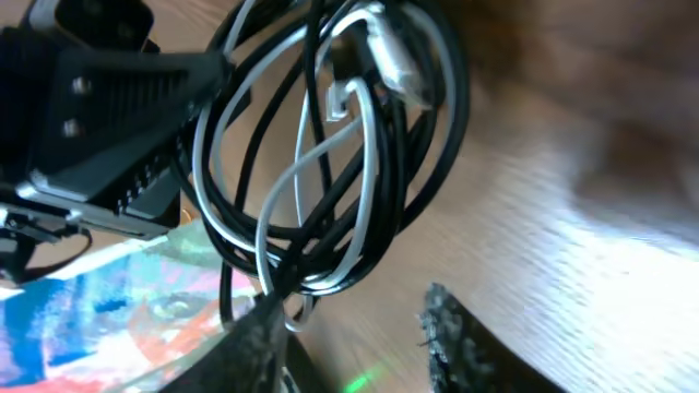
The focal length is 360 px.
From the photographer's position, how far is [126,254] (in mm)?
803

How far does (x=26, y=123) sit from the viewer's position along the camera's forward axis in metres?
0.140

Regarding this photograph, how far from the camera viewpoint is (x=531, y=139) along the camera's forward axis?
0.102 m

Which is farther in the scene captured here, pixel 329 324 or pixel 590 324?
pixel 329 324

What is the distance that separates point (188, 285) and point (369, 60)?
3.165 feet

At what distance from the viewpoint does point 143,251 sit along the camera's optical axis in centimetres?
82.5

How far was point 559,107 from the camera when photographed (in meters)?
0.092

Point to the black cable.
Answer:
(460, 122)

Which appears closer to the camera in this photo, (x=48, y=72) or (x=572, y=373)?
(x=572, y=373)

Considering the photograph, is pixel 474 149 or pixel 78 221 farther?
pixel 78 221

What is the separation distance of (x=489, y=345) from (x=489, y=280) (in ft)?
0.232

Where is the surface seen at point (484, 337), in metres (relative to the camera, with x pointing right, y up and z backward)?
(0.029, -0.030, -0.073)

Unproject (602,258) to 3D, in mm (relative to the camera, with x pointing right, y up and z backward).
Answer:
(70, -17, -96)

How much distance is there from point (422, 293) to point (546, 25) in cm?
13.0

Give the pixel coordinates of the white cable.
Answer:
(393, 55)

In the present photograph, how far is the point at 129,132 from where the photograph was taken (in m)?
0.133

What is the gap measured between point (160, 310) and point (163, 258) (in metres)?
0.168

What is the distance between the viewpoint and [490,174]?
0.118m

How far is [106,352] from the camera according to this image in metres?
0.886
